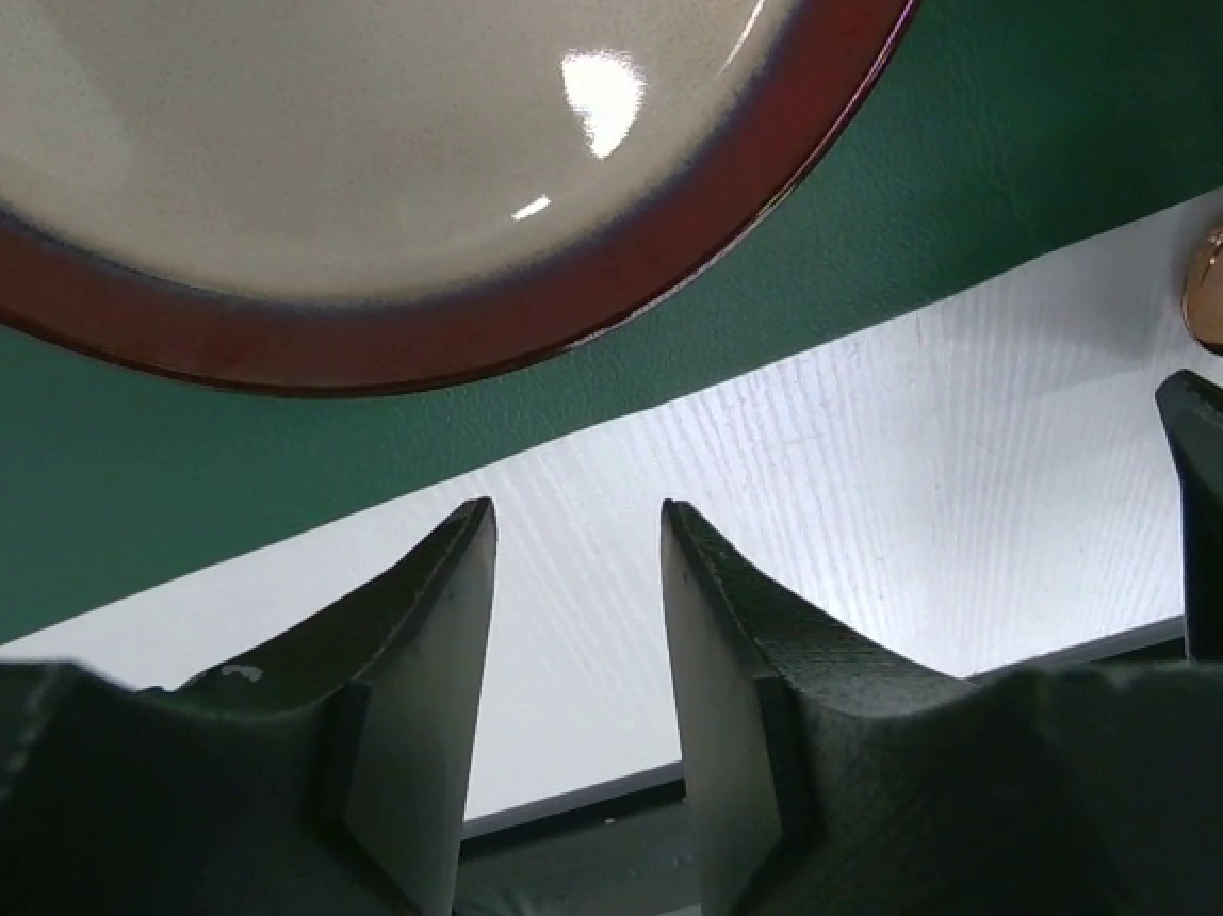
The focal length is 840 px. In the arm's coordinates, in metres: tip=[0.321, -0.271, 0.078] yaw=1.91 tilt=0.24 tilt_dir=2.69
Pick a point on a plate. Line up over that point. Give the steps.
Plate: pixel (386, 86)
Spot straight below the gripper: (531, 326)
Error right in the image ~ -0.023 m
Error up in the image ~ 0.060 m
Image right, in the arm's axes = (cos(yaw), sin(yaw)) = (cos(1.91), sin(1.91)) = (-0.333, 0.943)
Image up, in the arm's axes = (-sin(yaw), cos(yaw)) = (-0.943, -0.333)
Move = error right * image right + error up * image up = -0.023 * (-0.333, 0.943) + 0.060 * (-0.943, -0.333) = (-0.049, -0.042) m
Goal = tip + move = (0.321, -0.271) + (-0.049, -0.042) = (0.272, -0.313) m
Length of the move = sqrt((-0.049)**2 + (-0.042)**2) = 0.065 m
Lined up before moving (within 0.02 m)? 0.065 >= 0.02, so no
